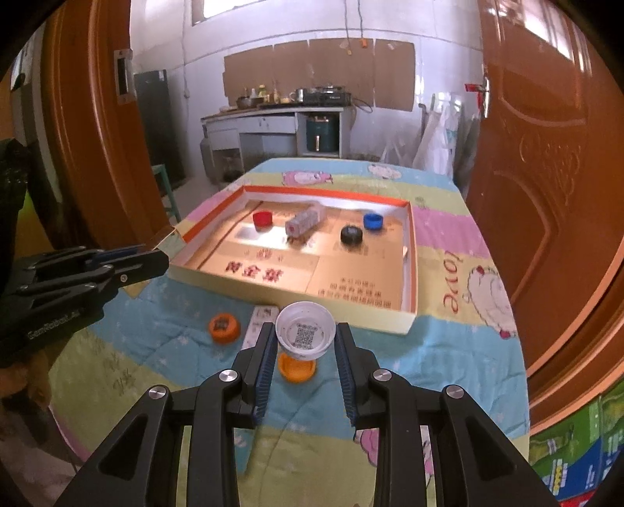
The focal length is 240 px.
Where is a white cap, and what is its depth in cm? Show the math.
Position in the image: (305, 330)
Edge pixels: (305, 301), (305, 360)
Size in pixels = 360 − 301 = 59 px
Physical size ≈ 3.1 cm
Distance = focal length × physical size / size in pixels = 240 × 3.1 / 59 = 12.6 cm
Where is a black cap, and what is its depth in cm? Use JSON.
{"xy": [351, 235], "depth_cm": 30.6}
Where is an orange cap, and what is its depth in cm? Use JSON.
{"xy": [296, 369], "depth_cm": 18.6}
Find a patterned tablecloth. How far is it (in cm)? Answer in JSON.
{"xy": [449, 351], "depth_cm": 19.0}
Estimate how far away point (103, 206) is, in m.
0.253
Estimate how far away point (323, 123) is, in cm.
154.5
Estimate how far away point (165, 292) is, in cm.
26.5
